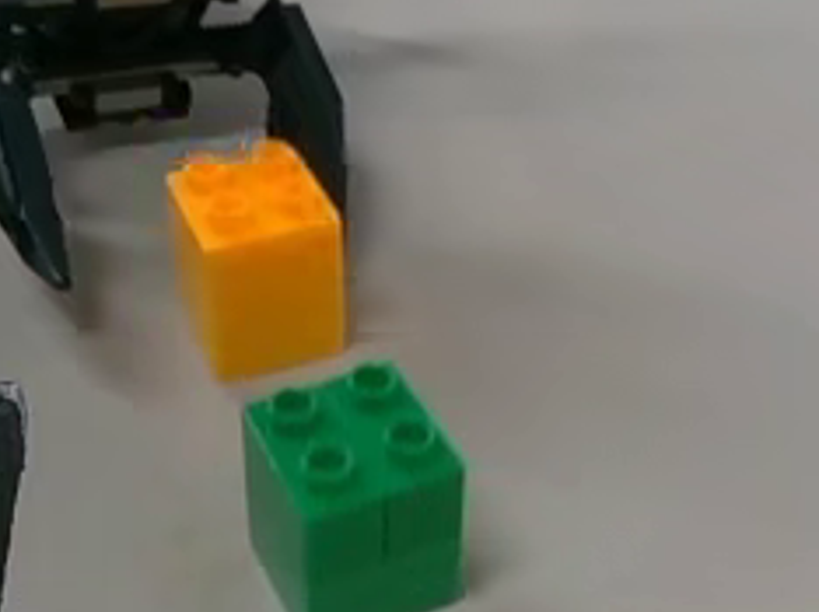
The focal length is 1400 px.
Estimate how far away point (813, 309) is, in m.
0.32
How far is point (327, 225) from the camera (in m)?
0.29
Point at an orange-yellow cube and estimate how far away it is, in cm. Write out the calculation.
Location: (253, 215)
Edges: (181, 275), (342, 241)
Size in the image = sqrt((342 - 181)**2 + (275 - 241)**2) = 165 px
Actual size ~ 3.5 cm
Distance = focal length * actual size / size in the image = 1400 * 3.5 / 165 = 29.7 cm
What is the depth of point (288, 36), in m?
0.36
